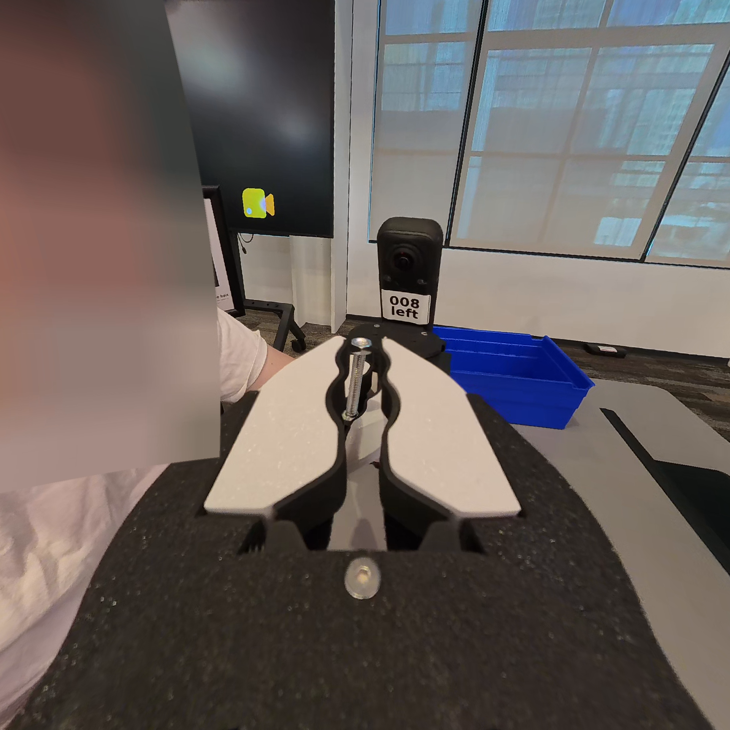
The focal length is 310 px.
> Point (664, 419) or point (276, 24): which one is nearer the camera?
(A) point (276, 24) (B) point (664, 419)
(B) point (664, 419)
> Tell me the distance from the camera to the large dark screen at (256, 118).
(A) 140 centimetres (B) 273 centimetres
(A) 140 centimetres
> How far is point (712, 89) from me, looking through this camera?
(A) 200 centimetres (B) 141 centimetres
(A) 200 centimetres
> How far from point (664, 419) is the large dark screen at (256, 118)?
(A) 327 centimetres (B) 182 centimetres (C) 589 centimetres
(B) 182 centimetres
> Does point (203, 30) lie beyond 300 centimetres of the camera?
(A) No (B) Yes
(A) No
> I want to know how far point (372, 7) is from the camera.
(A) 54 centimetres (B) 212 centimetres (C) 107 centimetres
(B) 212 centimetres
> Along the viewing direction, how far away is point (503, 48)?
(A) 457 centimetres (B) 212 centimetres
(B) 212 centimetres
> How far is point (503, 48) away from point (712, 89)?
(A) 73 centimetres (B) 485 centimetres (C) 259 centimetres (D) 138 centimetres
(D) 138 centimetres
